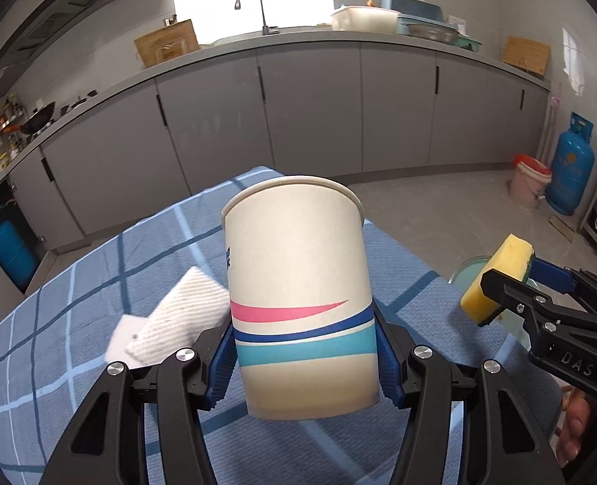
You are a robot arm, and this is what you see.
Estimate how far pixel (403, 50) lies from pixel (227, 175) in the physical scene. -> about 100.3 centimetres
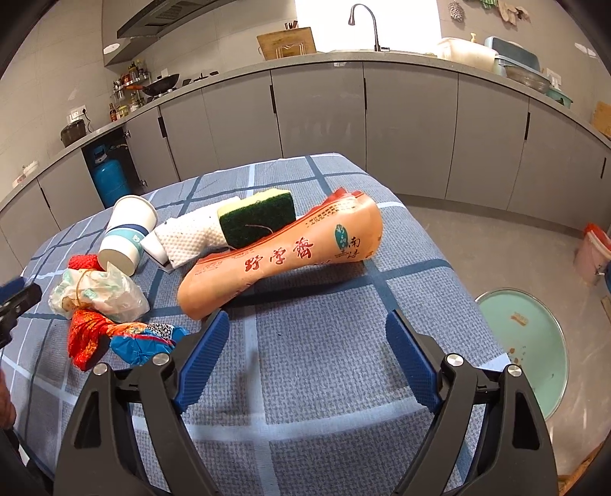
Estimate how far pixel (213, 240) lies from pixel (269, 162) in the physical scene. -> about 24.6 centimetres
